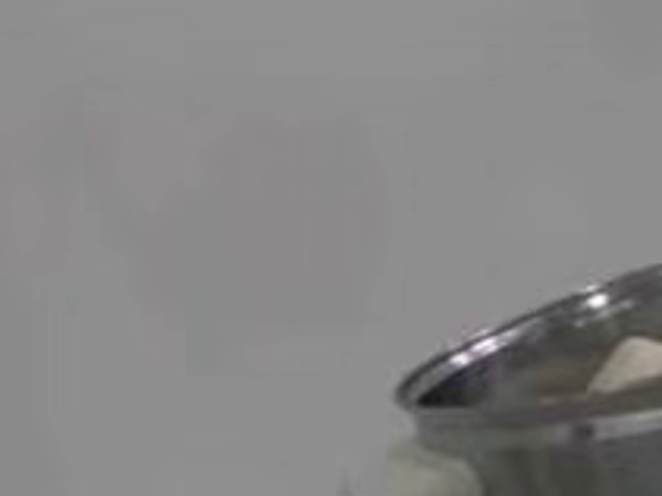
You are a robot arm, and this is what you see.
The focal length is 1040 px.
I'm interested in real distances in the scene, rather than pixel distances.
So how far is the point at [349, 61] from the point at [428, 58]? Tell me briefly.
Straight-line distance, the point at [349, 61] to the point at [428, 58]: 4.7cm.
How far does the camera sit from the point at [428, 174]? Use a full sentence.
From where the picture was taken, the point at [428, 174] is about 65.0cm away.
depth of the point at [89, 299]
Use a full sentence.
The camera's distance to the point at [89, 299] comes out to 60.9cm.
From the camera, how far is the point at [246, 51]? Use a full sentence.
The distance from the camera to the point at [246, 51] is 62.6cm.
